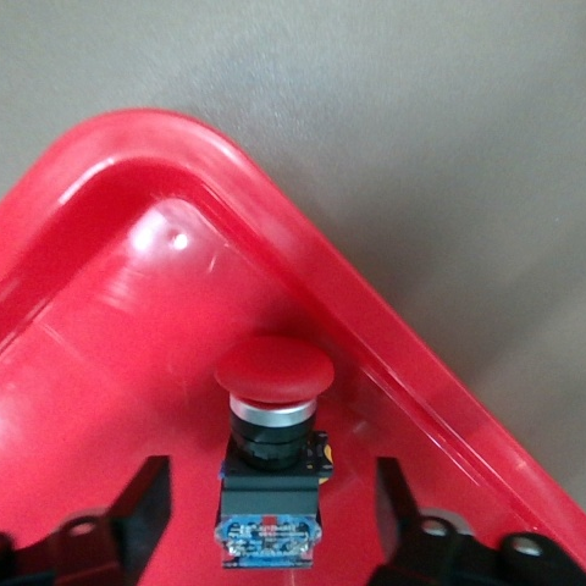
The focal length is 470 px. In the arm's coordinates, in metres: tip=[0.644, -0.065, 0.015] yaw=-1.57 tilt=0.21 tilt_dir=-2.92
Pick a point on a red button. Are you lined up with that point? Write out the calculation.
Red button: pixel (271, 453)
Going straight down, the gripper lands at: (273, 477)
Error right in the picture ≈ 0.000 m
Error up in the picture ≈ 0.017 m
Picture right, in the arm's axes = (cos(yaw), sin(yaw)) = (cos(-1.57), sin(-1.57)) = (0.001, -1.000)
Picture up, in the arm's axes = (-sin(yaw), cos(yaw)) = (1.000, 0.001)
Move = error right * picture right + error up * picture up = 0.000 * (0.001, -1.000) + 0.017 * (1.000, 0.001) = (0.017, 0.000) m
Target = tip + move = (0.644, -0.065) + (0.017, 0.000) = (0.661, -0.065) m
Length of the move = sqrt(0.017^2 + 0.000^2) = 0.017 m
Lined up (within 0.02 m)? 0.017 < 0.02, so yes
